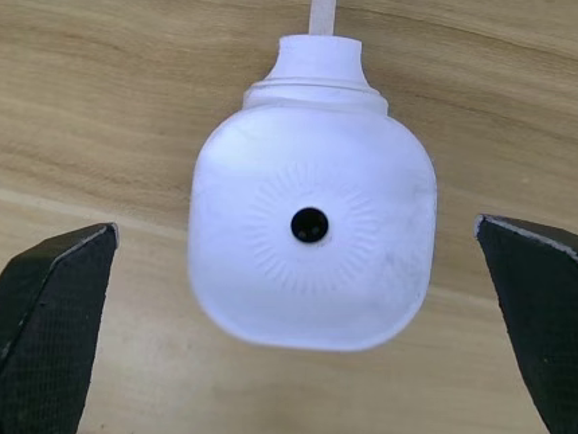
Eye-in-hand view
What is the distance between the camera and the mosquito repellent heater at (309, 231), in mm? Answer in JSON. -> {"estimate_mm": 107}
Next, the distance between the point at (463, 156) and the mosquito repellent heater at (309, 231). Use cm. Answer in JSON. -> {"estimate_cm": 8.1}
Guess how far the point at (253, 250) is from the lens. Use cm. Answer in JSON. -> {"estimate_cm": 10.6}
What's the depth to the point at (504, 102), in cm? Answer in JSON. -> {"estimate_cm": 16.6}
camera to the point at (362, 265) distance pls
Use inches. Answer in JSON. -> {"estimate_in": 4.2}
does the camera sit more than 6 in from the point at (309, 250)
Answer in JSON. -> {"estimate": false}
